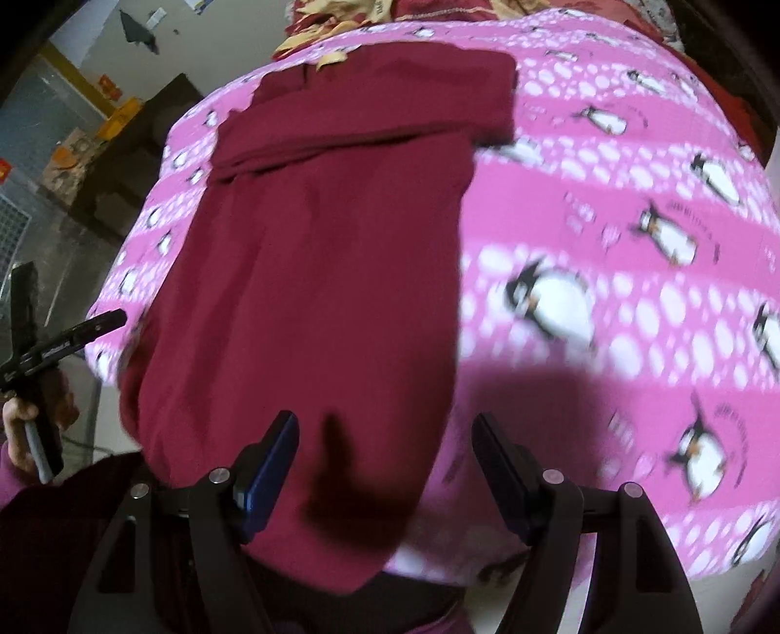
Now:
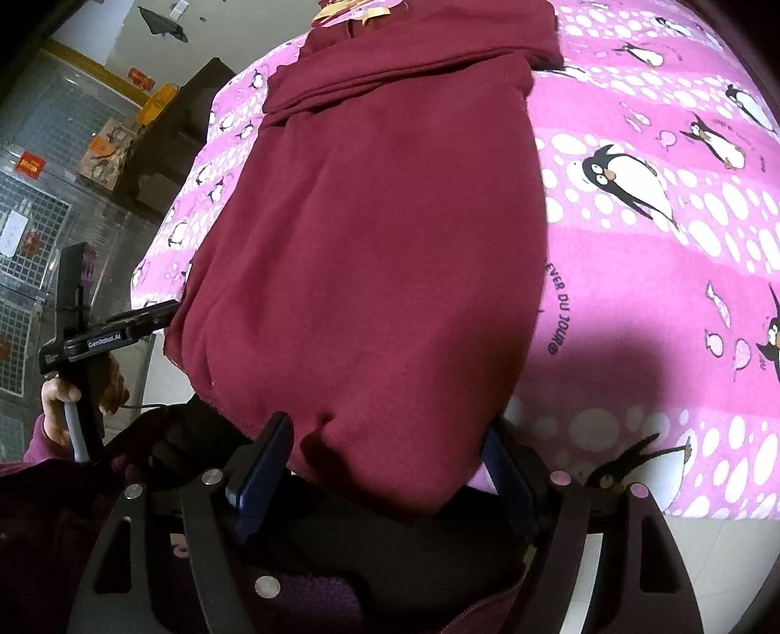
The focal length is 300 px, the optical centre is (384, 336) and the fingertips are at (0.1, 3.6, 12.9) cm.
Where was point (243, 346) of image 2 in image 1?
[192, 443]
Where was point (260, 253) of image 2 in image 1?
[200, 342]
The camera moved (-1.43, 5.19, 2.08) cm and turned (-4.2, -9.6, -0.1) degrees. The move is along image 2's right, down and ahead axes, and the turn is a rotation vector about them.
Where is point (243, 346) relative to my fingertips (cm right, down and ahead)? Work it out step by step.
In image 1: (192, 443)
Lens distortion: too large to triangulate
Depth ≈ 15.8 cm
Right of the camera ≈ -8.0 cm
Down from the camera ≈ 0.6 cm
From the fingertips = (right, down, depth) - fingertips = (-8.0, 0.6, 15.8) - (0.1, 3.6, 12.9) = (-8.1, -3.0, 2.9) cm
Between the fingers? no
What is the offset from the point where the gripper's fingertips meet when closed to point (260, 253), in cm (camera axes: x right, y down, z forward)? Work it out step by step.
In image 1: (200, 342)
Lens distortion: too large to triangulate
Depth ≈ 18.5 cm
Right of the camera ≈ -8.4 cm
Down from the camera ≈ -5.6 cm
From the fingertips = (right, down, depth) - fingertips = (-8.4, -5.6, 18.5) - (0.1, 3.6, 12.9) = (-8.5, -9.2, 5.6) cm
Between the fingers? no
